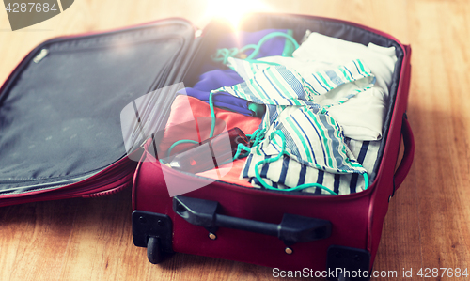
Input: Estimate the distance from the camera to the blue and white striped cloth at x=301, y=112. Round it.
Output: Approx. 94 centimetres.
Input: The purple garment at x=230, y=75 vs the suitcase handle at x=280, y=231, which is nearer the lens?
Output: The suitcase handle.
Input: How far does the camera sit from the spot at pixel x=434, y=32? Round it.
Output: Approx. 143 centimetres.
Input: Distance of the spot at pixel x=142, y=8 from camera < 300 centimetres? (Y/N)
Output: Y.
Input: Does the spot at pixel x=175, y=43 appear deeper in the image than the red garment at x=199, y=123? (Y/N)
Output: Y.
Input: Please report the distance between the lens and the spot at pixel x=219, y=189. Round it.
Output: Approx. 86 centimetres.
